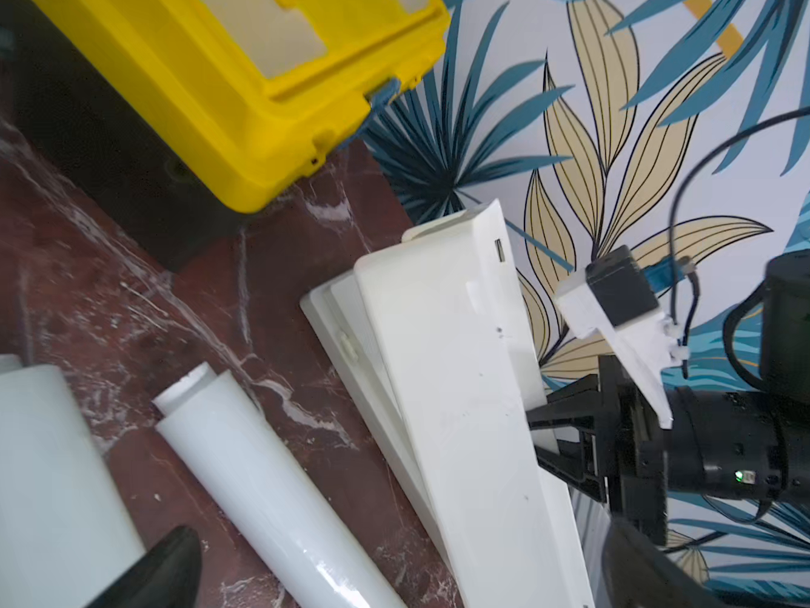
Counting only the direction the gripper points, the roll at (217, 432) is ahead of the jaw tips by 5.4 inches.
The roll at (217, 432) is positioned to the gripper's left.
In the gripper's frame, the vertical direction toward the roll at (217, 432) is down.
